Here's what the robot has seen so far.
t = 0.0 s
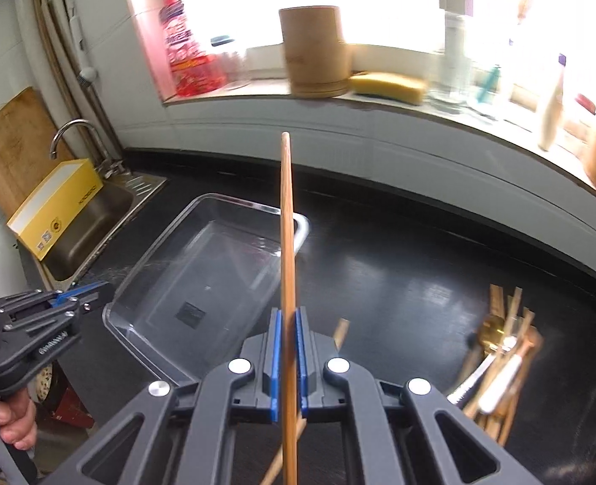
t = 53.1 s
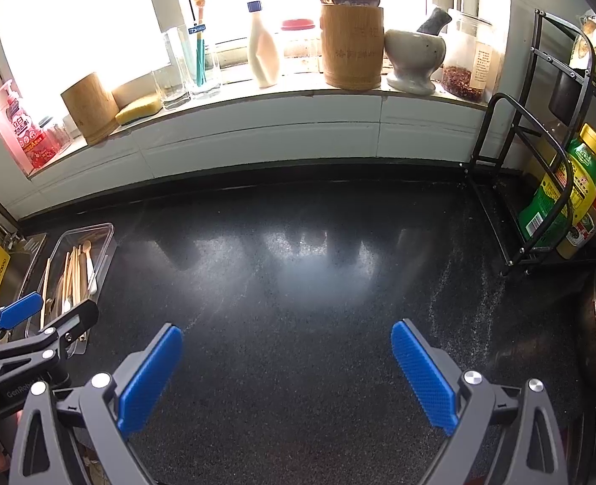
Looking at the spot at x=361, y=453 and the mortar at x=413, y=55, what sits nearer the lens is the spot at x=361, y=453.
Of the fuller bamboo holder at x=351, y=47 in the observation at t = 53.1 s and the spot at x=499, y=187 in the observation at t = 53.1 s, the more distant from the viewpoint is the spot at x=499, y=187 in the observation at t = 53.1 s.
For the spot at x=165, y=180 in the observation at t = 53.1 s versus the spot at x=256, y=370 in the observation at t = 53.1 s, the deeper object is the spot at x=165, y=180 in the observation at t = 53.1 s.
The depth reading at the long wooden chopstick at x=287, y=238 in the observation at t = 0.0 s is 147 mm.
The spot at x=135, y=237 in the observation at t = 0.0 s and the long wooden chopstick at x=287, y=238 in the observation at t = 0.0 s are 433 mm apart.
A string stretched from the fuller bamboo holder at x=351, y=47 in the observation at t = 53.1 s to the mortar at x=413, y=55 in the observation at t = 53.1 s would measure 94 mm.
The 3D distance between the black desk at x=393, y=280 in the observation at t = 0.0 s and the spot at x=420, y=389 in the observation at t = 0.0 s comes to 275 mm.
